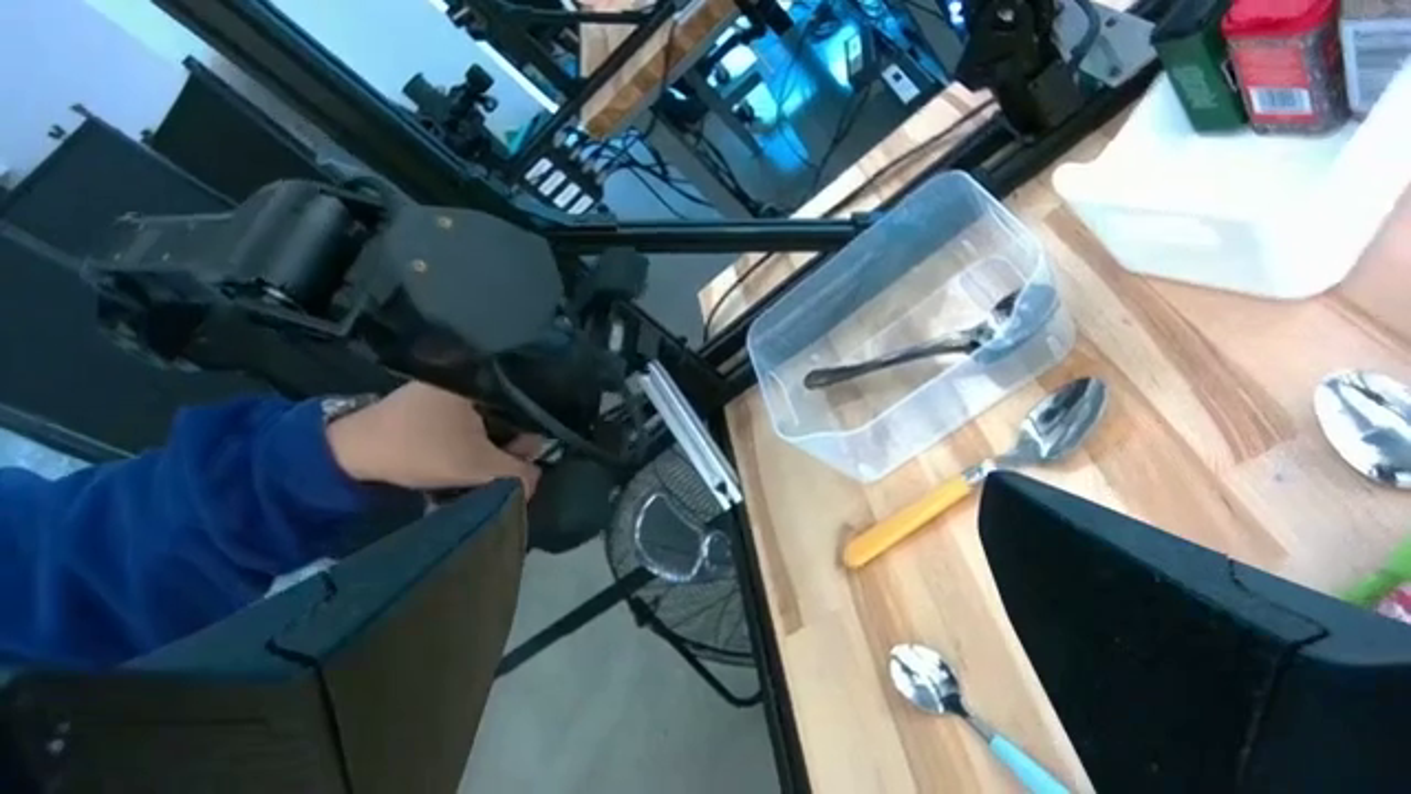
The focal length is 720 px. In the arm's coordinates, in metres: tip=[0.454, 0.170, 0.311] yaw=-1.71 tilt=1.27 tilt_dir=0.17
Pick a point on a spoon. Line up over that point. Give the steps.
Spoon: at (1065, 415)
Going straight down, the gripper lands: below the image
Offset right in the image ~ -0.008 m
Offset up in the image ~ 0.216 m
Image right, in the arm's axes = (cos(yaw), sin(yaw)) = (cos(-1.71), sin(-1.71)) = (-0.139, -0.990)
Image up, in the arm's axes = (-sin(yaw), cos(yaw)) = (0.990, -0.139)
Move = offset right * image right + offset up * image up = -0.008 * (-0.139, -0.990) + 0.216 * (0.990, -0.139) = (0.215, -0.022) m
Goal = tip + move = (0.454, 0.170) + (0.215, -0.022) = (0.669, 0.148) m
Distance to move = sqrt(0.215**2 + (-0.022)**2) = 0.216 m
Lined up before the move (within 0.02 m)? 0.216 >= 0.02, so no
